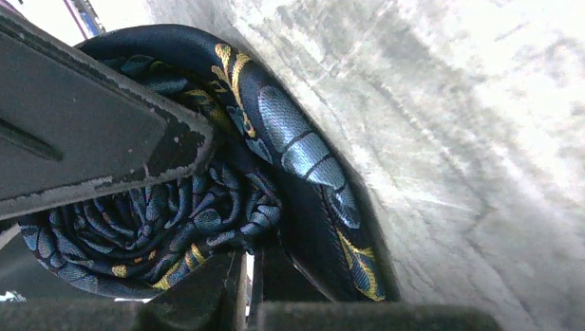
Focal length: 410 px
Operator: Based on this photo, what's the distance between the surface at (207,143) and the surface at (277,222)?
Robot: 2.9cm.
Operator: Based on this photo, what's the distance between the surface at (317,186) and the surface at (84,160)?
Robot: 5.5cm.
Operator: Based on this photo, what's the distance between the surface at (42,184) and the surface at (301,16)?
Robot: 7.0cm.
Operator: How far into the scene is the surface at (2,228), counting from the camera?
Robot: 16.3cm.
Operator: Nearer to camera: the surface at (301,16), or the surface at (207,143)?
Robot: The surface at (301,16).
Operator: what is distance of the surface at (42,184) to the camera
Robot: 9.2cm.
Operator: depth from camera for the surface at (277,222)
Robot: 11.2cm.
